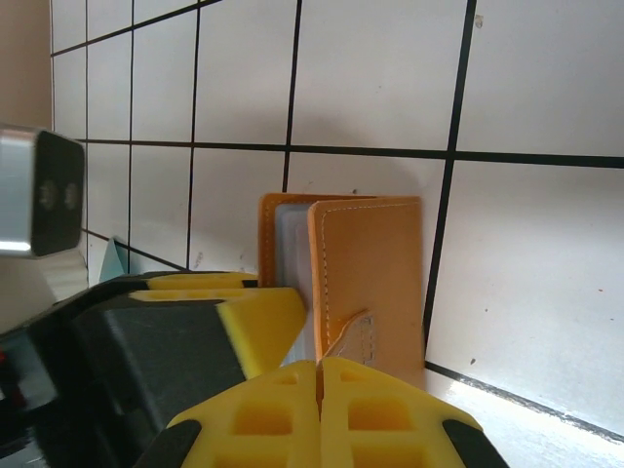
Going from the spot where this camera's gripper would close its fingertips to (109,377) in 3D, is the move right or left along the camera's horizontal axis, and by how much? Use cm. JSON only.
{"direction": "left", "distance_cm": 6.9}

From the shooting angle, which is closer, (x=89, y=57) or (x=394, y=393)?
(x=394, y=393)

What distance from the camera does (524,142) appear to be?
6.04 inches

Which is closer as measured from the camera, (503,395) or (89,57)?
(503,395)

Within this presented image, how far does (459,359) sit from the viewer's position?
17.6 cm

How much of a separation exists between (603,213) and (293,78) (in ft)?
0.554

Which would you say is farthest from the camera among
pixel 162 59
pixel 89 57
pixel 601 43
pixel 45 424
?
pixel 89 57

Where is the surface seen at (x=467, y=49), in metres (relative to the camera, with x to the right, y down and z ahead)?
(0.067, -0.081, 0.164)

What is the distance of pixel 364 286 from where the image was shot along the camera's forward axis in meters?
0.143

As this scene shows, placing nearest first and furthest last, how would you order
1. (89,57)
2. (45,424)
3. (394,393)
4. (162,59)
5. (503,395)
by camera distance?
(394,393), (45,424), (503,395), (162,59), (89,57)

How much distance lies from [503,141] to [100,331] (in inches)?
6.57

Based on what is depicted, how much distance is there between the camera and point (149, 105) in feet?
1.080

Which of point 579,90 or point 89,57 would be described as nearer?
point 579,90

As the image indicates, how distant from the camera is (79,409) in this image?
119 mm

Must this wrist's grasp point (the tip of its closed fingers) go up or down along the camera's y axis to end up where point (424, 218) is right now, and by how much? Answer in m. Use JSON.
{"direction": "up", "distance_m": 0.044}

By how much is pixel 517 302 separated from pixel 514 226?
0.104 ft

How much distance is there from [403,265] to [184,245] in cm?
20.1

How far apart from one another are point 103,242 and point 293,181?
0.902 ft

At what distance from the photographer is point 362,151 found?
7.92 inches

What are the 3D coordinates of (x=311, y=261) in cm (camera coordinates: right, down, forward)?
(0.0, 0.8, 13.9)

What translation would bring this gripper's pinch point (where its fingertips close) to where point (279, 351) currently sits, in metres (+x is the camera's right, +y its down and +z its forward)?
(-0.014, 0.006, 0.043)

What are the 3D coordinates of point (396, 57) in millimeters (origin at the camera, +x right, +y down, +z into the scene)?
(41, -88, 185)

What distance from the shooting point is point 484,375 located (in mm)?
170

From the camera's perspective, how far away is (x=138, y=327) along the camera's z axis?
122 mm

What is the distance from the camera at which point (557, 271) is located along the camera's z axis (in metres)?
0.149

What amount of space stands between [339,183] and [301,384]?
5.86 inches

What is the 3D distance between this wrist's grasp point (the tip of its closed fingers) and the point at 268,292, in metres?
0.052
